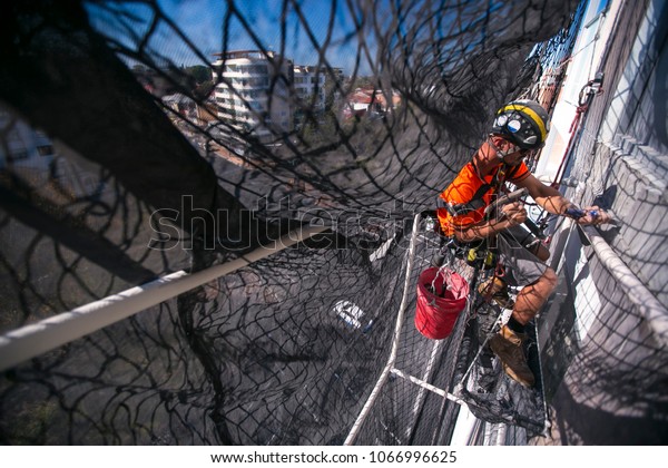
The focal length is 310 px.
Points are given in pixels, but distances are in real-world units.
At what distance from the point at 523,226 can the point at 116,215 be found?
2208 mm

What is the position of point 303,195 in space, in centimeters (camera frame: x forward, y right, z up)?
(92, -9, 11)

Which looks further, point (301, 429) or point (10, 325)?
point (301, 429)

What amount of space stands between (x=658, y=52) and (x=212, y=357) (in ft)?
6.32

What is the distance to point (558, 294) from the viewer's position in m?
1.92

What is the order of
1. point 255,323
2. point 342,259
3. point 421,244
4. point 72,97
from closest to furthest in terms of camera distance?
point 72,97 → point 255,323 → point 342,259 → point 421,244

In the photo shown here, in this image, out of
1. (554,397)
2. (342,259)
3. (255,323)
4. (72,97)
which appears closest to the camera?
(72,97)

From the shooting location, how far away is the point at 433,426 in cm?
277

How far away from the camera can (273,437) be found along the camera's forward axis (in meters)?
1.38

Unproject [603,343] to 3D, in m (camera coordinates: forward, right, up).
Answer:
(1.19, 1.04, -0.42)

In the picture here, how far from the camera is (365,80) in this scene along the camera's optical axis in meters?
0.75

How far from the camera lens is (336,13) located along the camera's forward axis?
0.63 metres

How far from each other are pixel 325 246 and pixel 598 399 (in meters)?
1.17

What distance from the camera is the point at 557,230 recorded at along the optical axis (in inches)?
84.7

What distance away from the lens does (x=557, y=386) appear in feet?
5.33

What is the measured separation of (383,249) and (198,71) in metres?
1.17

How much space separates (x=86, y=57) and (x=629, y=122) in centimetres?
183

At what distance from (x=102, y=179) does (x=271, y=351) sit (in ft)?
2.77

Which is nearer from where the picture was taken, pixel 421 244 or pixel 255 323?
pixel 255 323

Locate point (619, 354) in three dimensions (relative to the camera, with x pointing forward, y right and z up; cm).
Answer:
(107, 99, -42)

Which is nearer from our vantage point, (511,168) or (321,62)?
(321,62)

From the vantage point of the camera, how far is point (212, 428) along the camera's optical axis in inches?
45.4

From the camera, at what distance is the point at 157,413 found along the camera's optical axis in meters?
0.97
